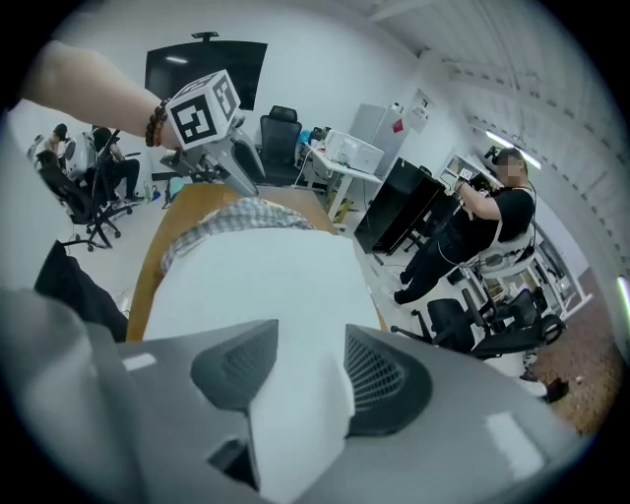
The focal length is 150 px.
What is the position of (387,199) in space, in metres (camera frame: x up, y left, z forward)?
(0.473, -0.754, 1.410)

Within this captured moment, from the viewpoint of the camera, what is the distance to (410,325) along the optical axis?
1.135m

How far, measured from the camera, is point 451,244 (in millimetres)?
777

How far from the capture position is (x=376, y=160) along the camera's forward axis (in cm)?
127.3

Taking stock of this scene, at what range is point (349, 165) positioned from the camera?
4.101 ft

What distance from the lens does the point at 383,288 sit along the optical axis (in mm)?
1360

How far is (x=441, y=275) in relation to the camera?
875mm

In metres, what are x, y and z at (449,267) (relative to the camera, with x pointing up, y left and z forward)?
(-0.145, -0.923, 0.816)

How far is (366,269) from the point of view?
1481 millimetres

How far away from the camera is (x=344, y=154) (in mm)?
1234

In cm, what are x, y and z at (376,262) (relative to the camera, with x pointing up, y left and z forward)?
(-18.2, -70.5, 159.9)

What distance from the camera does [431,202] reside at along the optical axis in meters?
1.331
